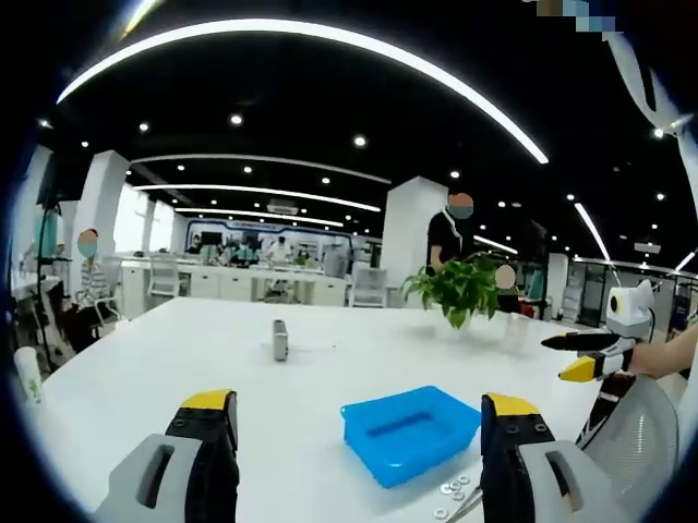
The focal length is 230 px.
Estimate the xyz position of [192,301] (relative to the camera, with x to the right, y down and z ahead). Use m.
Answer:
(-0.767, 0.080, 0.835)

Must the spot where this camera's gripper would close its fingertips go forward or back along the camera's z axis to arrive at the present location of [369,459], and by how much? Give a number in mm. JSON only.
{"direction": "forward", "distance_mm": 83}

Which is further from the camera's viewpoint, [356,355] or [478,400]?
[356,355]

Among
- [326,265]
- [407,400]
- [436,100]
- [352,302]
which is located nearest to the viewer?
[407,400]

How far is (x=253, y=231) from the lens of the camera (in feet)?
16.088

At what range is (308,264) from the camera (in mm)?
5134

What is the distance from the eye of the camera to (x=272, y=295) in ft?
13.366

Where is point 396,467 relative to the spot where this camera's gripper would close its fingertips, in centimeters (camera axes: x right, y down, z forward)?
(3.0, 12.0, 5.3)

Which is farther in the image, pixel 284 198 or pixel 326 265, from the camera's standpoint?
pixel 284 198

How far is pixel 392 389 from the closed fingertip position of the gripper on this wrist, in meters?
0.341

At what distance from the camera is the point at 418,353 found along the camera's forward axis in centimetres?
62.9

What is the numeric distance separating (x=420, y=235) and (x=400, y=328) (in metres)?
2.378

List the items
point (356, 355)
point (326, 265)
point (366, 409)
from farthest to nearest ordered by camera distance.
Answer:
point (326, 265) > point (356, 355) > point (366, 409)

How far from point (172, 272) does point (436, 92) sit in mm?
3336

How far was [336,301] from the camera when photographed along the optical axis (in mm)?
2793

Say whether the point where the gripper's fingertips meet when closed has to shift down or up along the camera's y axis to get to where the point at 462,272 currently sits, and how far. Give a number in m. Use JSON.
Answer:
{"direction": "up", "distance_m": 0.094}

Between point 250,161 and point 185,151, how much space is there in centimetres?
119.1

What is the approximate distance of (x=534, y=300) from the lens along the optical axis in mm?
1369

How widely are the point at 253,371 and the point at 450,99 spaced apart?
2.474m

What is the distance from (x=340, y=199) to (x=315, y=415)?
489.6 cm

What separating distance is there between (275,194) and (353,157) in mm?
2464

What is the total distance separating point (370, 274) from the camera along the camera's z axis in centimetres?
301.2

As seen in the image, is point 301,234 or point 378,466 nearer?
point 378,466

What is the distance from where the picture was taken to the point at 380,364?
0.535 metres

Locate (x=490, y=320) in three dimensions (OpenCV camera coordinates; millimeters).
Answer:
(745, 217, 1182)

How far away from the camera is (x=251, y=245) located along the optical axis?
487.3cm

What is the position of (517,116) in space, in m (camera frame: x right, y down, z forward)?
(1.333, -1.440, 1.232)
